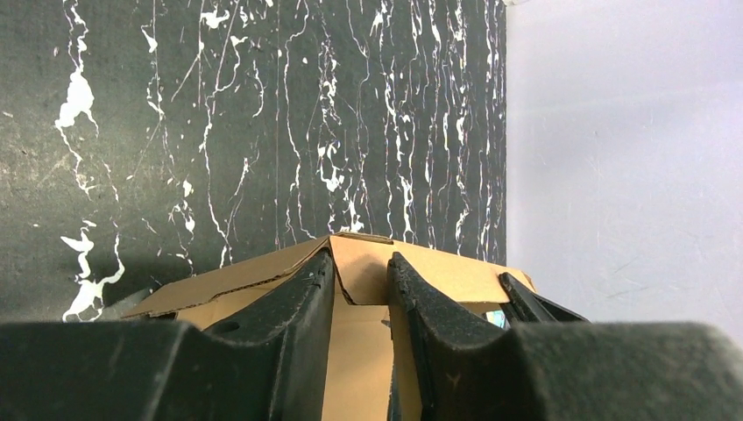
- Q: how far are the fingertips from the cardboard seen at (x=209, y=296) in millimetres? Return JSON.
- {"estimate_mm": 78}
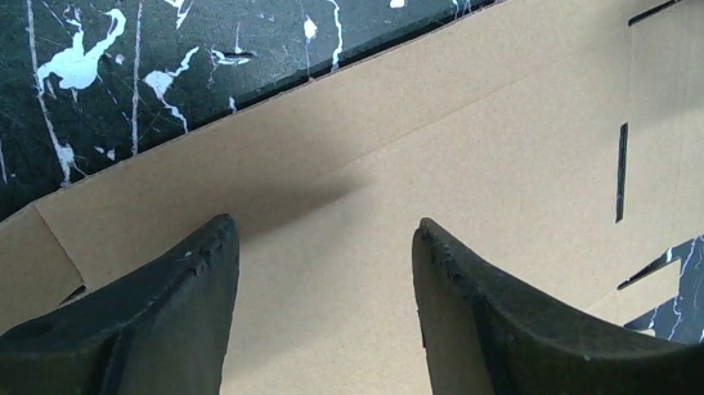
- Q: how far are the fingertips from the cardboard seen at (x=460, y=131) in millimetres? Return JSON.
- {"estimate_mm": 59}
